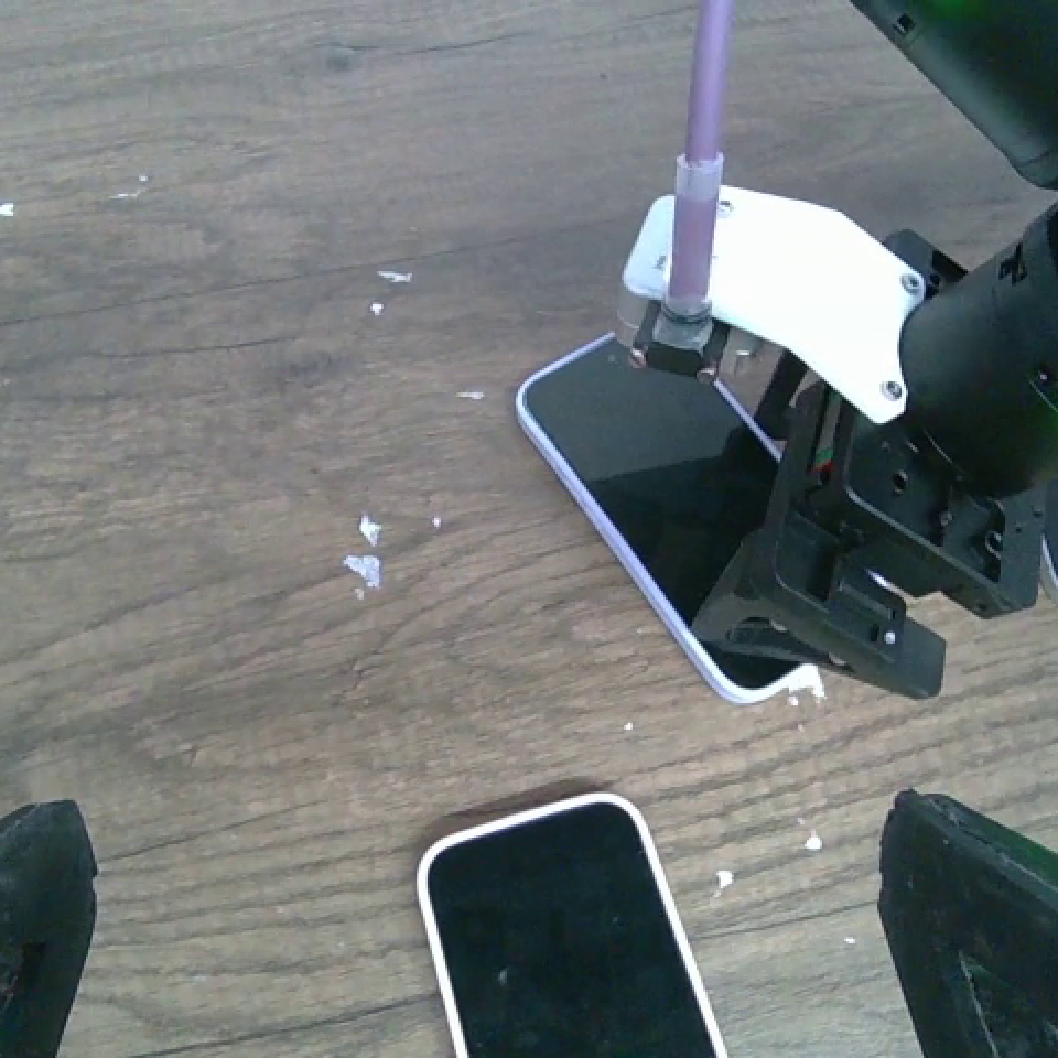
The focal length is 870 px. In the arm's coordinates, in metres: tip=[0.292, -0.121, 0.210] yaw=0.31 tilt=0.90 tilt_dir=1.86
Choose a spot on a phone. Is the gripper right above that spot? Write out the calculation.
Phone: at (563, 957)
Where the gripper would land: (474, 926)
Error right in the picture ≈ 0.028 m
Error up in the picture ≈ -0.009 m
Picture right, in the arm's axes = (cos(yaw), sin(yaw)) = (cos(0.31), sin(0.31)) = (0.952, 0.305)
Picture up, in the arm's axes = (-sin(yaw), cos(yaw)) = (-0.305, 0.952)
Move = error right * picture right + error up * picture up = 0.028 * (0.952, 0.305) + (-0.009) * (-0.305, 0.952) = (0.029, 0.000) m
Goal = tip + move = (0.292, -0.121) + (0.029, 0.000) = (0.321, -0.121) m
Distance to move = sqrt(0.029^2 + 0.000^2) = 0.029 m
Lined up (within 0.02 m)? 0.029 >= 0.02, so no
